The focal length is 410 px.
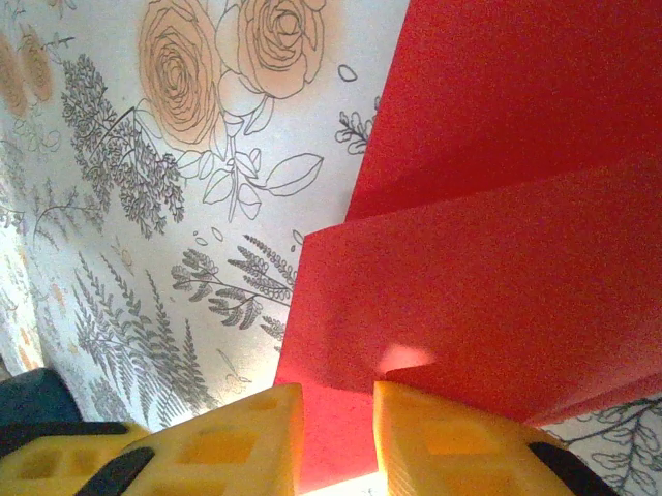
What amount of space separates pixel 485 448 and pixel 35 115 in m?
0.227

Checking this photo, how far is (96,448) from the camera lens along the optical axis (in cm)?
13.1

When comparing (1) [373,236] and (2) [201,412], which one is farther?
(2) [201,412]

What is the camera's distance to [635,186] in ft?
0.170

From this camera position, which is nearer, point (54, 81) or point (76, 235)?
point (54, 81)

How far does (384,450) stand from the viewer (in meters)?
0.080

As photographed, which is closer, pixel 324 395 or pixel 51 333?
pixel 324 395

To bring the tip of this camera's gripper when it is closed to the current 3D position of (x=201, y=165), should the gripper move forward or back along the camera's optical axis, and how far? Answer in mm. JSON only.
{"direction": "forward", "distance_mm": 25}

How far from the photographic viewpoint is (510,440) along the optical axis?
0.064 m

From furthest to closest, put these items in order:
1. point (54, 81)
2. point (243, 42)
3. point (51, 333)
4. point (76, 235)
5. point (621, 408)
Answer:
point (51, 333), point (76, 235), point (54, 81), point (243, 42), point (621, 408)

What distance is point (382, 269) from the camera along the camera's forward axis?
78 mm

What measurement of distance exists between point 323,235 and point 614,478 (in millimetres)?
69

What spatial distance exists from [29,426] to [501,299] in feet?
0.499

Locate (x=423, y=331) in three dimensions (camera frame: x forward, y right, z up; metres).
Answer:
(0.076, 0.017, -0.016)

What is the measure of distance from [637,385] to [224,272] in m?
0.105

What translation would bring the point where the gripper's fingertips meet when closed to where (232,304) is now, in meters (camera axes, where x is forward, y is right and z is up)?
(0.037, -0.034, 0.017)

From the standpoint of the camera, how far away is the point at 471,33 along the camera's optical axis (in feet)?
0.199

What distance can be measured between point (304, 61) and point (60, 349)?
0.316m

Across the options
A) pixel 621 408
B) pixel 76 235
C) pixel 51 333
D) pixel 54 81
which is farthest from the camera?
pixel 51 333

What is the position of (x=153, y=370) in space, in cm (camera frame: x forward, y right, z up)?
(19.2, -8.6, -5.9)

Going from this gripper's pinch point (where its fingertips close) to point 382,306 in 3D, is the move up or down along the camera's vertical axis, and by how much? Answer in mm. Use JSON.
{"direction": "up", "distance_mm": 24}

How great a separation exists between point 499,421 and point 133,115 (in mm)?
137

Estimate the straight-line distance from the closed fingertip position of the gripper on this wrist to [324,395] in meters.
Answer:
0.008

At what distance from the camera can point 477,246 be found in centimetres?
6.5

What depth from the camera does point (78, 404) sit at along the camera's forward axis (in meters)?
0.319

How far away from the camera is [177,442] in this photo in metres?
0.065

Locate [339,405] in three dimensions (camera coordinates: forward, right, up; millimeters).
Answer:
(99, 1, -39)
